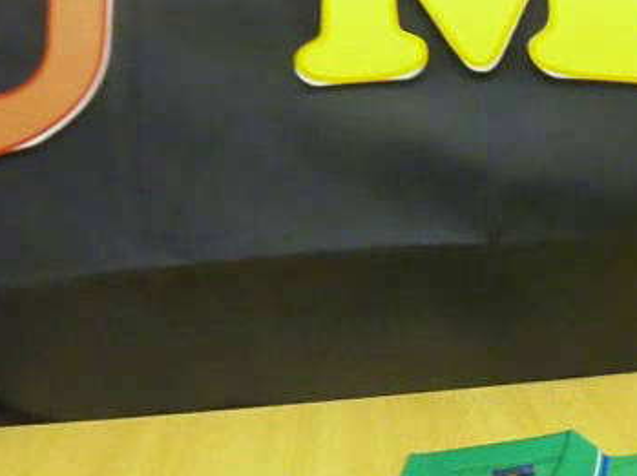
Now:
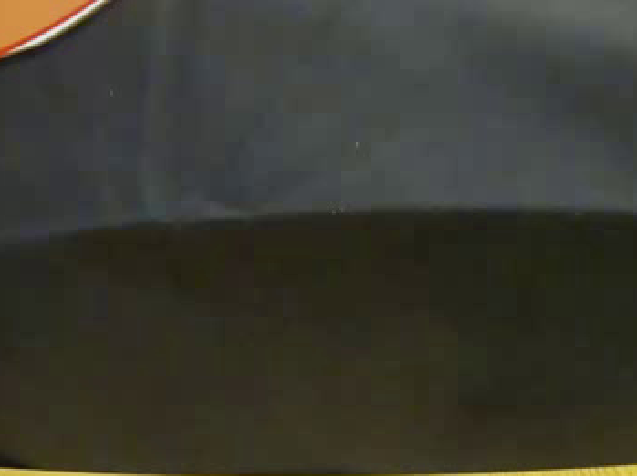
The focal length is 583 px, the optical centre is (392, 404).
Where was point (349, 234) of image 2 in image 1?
[245, 267]
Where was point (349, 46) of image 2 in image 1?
[234, 153]
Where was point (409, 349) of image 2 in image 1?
[287, 327]
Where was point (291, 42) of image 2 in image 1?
[200, 151]
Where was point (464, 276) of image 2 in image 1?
[313, 285]
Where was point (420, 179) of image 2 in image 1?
[282, 234]
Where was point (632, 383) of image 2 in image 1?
[425, 337]
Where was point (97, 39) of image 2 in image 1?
[74, 145]
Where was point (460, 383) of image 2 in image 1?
[319, 344]
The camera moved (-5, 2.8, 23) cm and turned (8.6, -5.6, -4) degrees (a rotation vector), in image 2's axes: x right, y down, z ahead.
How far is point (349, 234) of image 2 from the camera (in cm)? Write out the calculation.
In image 1: (245, 267)
Lens distortion: too large to triangulate
Estimated depth ≈ 27.6 cm
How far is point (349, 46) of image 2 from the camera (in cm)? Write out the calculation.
In image 1: (234, 153)
Lens distortion: too large to triangulate
Estimated depth ≈ 24.0 cm
